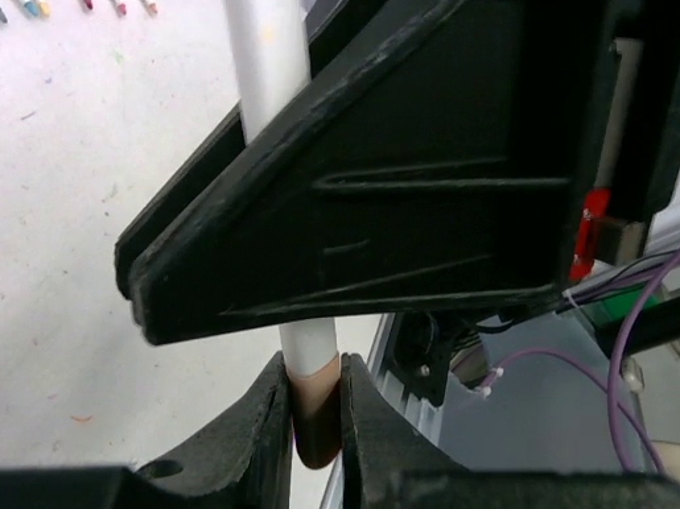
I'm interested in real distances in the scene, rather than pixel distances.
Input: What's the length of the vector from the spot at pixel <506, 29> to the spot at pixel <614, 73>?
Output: 0.021 m
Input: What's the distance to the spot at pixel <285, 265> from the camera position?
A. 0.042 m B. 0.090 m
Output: B
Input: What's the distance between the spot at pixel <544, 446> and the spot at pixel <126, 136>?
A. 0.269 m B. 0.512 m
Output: B
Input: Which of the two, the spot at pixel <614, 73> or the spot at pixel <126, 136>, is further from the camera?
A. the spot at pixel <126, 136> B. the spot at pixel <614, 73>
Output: A
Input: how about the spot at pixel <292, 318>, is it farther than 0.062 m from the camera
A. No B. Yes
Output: B
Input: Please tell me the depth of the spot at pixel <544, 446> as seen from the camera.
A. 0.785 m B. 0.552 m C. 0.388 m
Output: B
